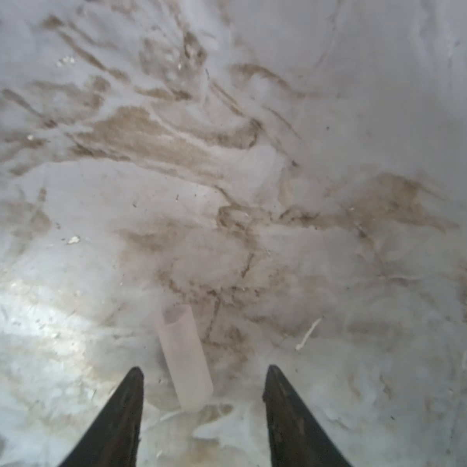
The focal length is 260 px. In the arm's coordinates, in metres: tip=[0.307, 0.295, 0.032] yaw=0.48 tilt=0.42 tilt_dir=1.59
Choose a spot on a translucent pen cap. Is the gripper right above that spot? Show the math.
Translucent pen cap: at (184, 357)
Where the gripper would land: (198, 353)
Offset right in the image ≈ -0.006 m
Offset up in the image ≈ -0.001 m
Image right, in the arm's axes = (cos(yaw), sin(yaw)) = (cos(0.48), sin(0.48)) = (0.887, 0.462)
Image up, in the arm's axes = (-sin(yaw), cos(yaw)) = (-0.462, 0.887)
Move = offset right * image right + offset up * image up = -0.006 * (0.887, 0.462) + (-0.001) * (-0.462, 0.887) = (-0.005, -0.004) m
Goal = tip + move = (0.307, 0.295) + (-0.005, -0.004) = (0.302, 0.291) m
Distance to move = sqrt((-0.005)^2 + (-0.004)^2) = 0.006 m
Lined up (within 0.02 m)? 0.006 < 0.02, so yes
